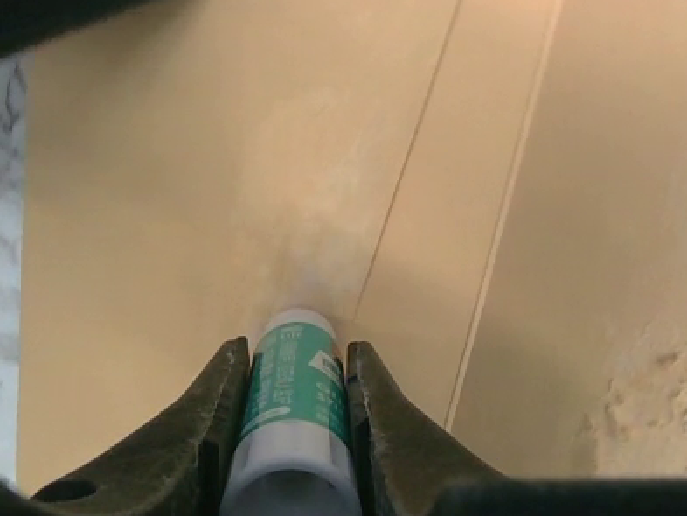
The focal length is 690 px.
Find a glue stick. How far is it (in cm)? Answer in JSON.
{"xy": [291, 499], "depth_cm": 9.5}
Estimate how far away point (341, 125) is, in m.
0.150
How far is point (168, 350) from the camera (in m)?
0.172
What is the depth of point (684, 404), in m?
0.162
